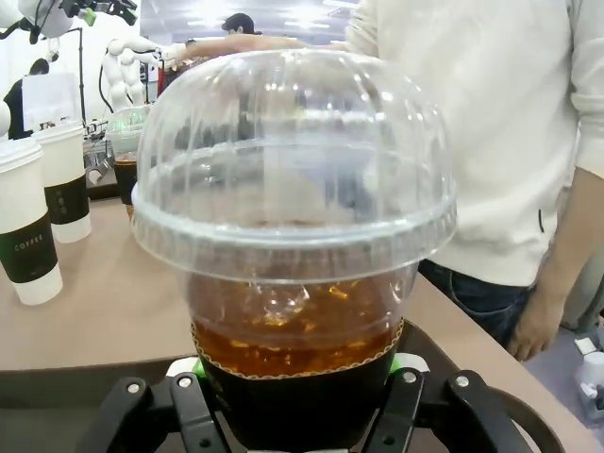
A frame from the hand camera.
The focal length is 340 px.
Of the point at <191, 139> and the point at <572, 297>, the lower depth value goes to the point at <191, 139>.
From where the picture was taken, the point at <486, 58> is about 12.3 inches away.
The point at <492, 293> appears at a camera distance of 16.3 inches.
Along the camera's viewing axis, the point at <228, 362> is 3.5 inches out.
Looking through the camera, the dome-lidded cup located at <293, 236> is about 2.8 inches away.
Measured from the camera, the point at <289, 99> is 2.9 inches away.
